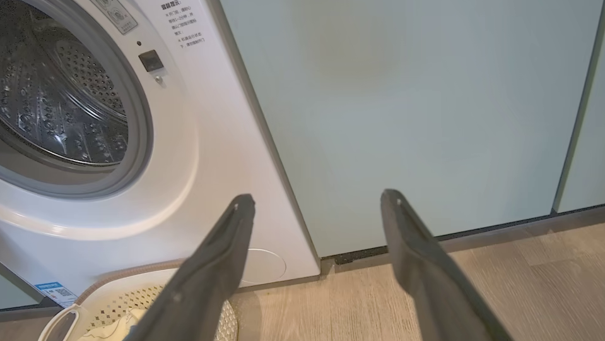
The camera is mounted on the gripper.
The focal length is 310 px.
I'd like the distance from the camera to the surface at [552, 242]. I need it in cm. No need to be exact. 56 cm
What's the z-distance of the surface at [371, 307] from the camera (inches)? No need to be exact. 22 in
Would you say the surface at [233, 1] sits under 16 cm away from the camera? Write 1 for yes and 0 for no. 0
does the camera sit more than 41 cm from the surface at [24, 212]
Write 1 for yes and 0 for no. 1
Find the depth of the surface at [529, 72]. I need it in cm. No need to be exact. 36 cm
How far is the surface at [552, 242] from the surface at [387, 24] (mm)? 536 mm
